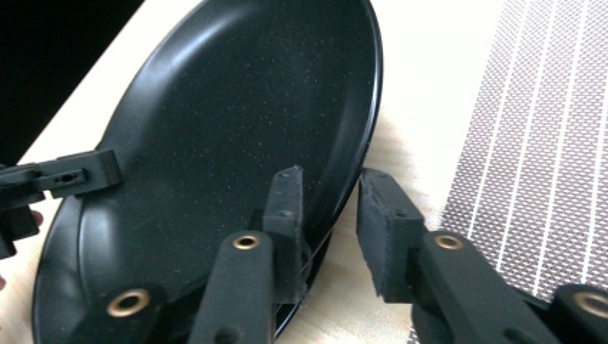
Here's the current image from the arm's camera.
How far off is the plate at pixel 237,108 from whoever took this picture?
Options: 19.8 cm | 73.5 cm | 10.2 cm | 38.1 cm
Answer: 19.8 cm
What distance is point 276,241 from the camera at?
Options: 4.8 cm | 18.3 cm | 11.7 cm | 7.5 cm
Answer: 7.5 cm
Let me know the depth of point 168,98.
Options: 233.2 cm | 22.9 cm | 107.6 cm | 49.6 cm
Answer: 22.9 cm
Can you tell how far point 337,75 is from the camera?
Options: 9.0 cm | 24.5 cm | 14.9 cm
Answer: 14.9 cm
